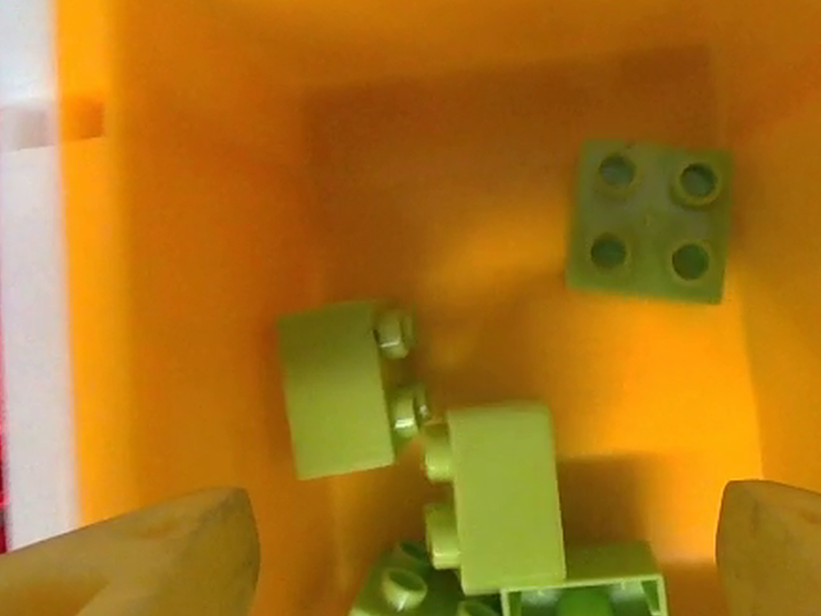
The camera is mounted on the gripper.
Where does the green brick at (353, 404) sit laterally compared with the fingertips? left by 0.024 m
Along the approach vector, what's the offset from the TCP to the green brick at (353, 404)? 0.043 m
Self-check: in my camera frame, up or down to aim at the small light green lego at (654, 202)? up
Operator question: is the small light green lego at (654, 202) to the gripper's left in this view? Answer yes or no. no
